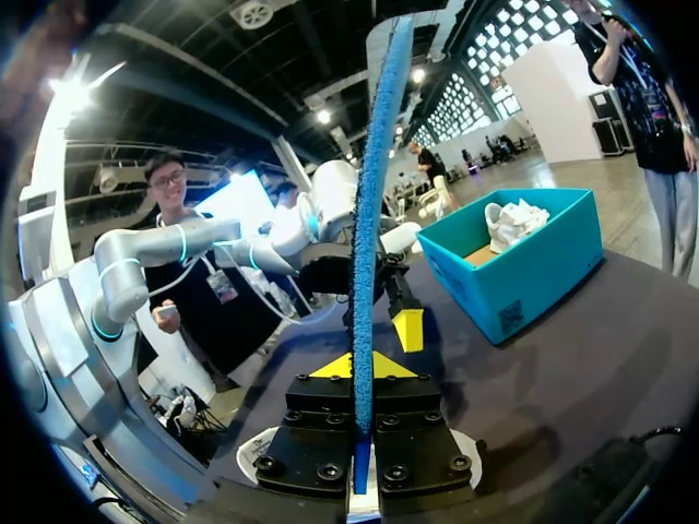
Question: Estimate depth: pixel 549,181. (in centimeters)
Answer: 288.7 centimetres

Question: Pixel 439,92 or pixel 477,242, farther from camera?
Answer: pixel 439,92

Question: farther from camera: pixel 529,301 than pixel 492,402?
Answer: yes

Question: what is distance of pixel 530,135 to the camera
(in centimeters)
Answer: 437.5 centimetres

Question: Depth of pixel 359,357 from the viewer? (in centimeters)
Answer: 7.3 centimetres

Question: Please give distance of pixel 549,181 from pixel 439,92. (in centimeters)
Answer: 533.4 centimetres

